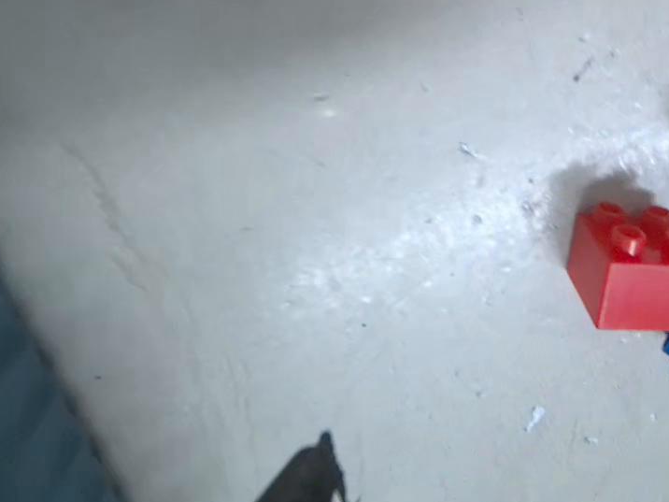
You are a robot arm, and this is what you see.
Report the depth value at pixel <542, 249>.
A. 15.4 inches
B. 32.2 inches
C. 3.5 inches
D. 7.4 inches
D
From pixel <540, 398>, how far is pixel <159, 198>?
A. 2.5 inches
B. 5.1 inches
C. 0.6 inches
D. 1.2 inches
B
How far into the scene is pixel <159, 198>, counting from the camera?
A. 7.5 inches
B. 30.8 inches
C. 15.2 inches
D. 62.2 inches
A
